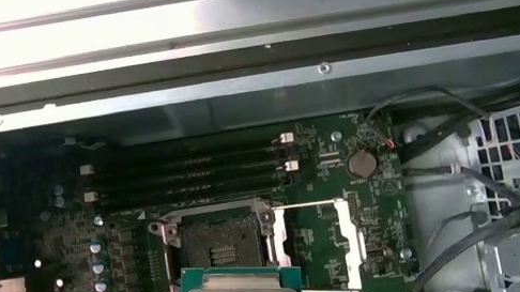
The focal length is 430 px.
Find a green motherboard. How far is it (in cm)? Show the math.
Pixel: (98, 213)
Endpoints: (27, 276), (411, 239)
Size in pixels = √((411 - 27)² + (276 - 239)²) = 386 px
True size ≈ 28.1 cm
Depth = focal length · true size / size in pixels = 430 · 28.1 / 386 = 31.3 cm
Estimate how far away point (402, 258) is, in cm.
31.3
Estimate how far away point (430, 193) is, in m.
0.332
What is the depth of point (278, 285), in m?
0.165
